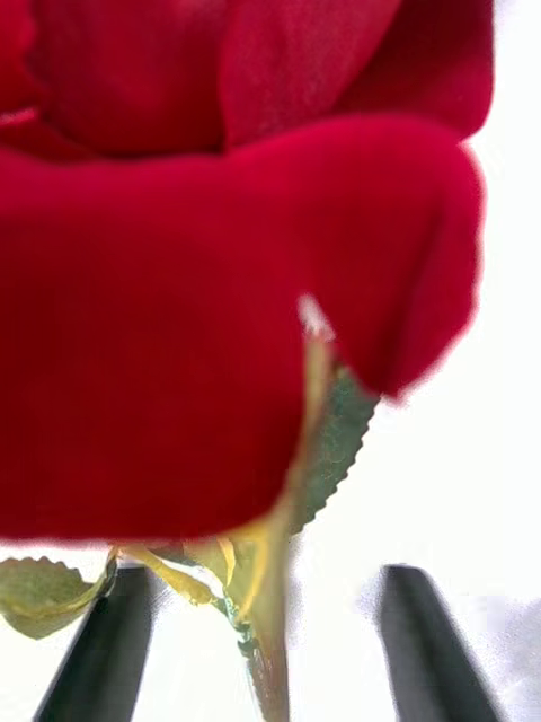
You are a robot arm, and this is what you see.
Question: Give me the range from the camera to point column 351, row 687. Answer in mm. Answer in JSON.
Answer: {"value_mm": 119}

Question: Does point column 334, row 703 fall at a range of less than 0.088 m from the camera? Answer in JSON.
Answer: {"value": false}

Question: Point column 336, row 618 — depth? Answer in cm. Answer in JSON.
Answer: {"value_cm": 11.0}

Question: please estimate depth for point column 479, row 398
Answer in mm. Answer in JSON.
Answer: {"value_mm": 88}

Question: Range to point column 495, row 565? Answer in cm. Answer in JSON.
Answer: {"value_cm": 10.3}

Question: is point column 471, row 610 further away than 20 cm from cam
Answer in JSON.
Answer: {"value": false}

